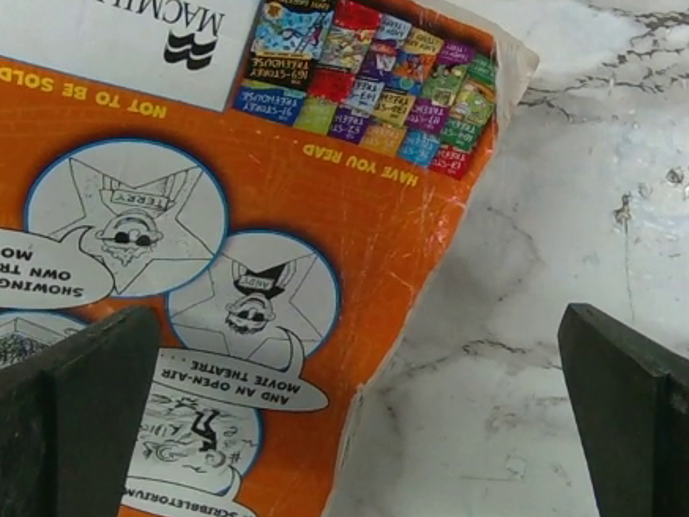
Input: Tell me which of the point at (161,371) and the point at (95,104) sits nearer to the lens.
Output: the point at (95,104)
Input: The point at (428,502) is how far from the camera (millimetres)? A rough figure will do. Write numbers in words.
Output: two hundred sixteen millimetres
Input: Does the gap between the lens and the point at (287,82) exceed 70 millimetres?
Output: yes
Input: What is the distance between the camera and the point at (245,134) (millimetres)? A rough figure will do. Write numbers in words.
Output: one hundred thirty-three millimetres
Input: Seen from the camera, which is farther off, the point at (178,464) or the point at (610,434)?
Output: the point at (178,464)
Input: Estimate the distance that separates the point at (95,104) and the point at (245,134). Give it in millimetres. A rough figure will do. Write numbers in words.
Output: twenty-seven millimetres
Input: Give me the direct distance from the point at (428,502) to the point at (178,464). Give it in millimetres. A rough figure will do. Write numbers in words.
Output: eighty-three millimetres
